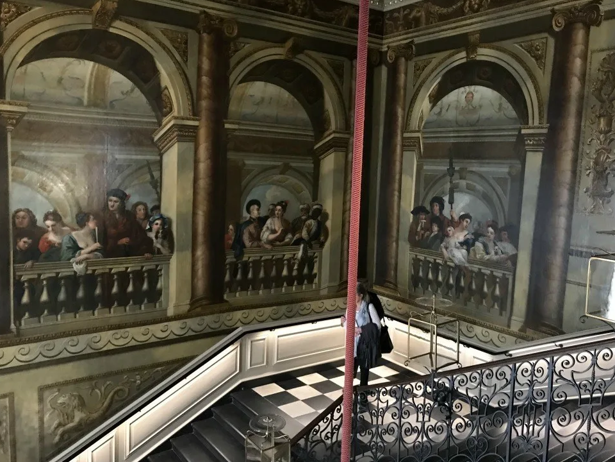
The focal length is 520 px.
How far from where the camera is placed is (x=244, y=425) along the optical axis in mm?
7659

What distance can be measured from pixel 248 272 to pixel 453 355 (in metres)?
3.61

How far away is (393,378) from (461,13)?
5.98 meters

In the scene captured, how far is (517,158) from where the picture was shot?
7.38 metres

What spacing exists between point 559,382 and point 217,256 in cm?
513

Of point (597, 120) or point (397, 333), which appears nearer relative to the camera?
point (597, 120)

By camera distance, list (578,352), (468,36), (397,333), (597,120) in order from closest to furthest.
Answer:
(578,352), (597,120), (468,36), (397,333)

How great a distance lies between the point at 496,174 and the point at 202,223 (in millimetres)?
4458

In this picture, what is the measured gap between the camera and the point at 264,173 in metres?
8.56

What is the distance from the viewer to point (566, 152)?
6.78 meters

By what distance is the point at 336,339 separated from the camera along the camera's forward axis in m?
9.68

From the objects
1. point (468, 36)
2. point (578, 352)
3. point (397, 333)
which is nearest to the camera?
point (578, 352)

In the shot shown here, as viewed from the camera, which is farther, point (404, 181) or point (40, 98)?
point (404, 181)

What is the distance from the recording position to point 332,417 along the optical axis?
6.25 metres

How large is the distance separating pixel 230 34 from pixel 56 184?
10.9ft

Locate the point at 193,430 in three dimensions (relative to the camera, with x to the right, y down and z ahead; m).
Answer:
(-1.72, 3.02, 7.93)

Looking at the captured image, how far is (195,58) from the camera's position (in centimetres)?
768

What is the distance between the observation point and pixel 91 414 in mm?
7308

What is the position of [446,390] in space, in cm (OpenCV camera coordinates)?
(165, 189, 619)

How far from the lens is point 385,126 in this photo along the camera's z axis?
9.51 m

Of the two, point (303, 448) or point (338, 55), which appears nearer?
point (303, 448)

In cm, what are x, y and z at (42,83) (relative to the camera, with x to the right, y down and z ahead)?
(-334, -186, 661)

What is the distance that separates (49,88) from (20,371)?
3.63 metres
